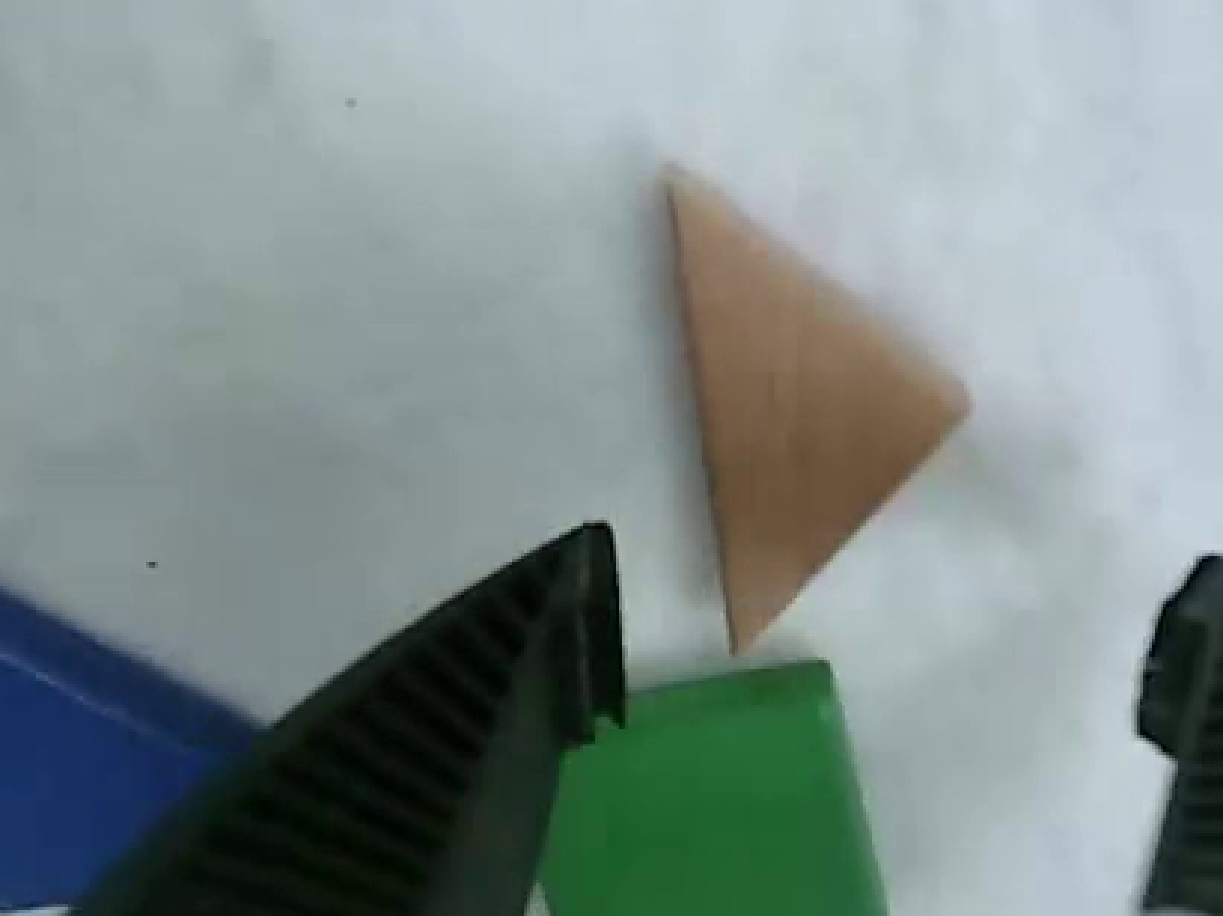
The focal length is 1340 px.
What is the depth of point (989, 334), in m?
0.12
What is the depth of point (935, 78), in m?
0.12
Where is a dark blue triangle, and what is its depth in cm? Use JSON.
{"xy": [16, 744], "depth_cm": 13.8}
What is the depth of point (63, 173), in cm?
12.4
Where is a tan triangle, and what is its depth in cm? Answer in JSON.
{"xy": [801, 405], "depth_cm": 12.4}
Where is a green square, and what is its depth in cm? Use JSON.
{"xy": [715, 834], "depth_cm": 13.9}
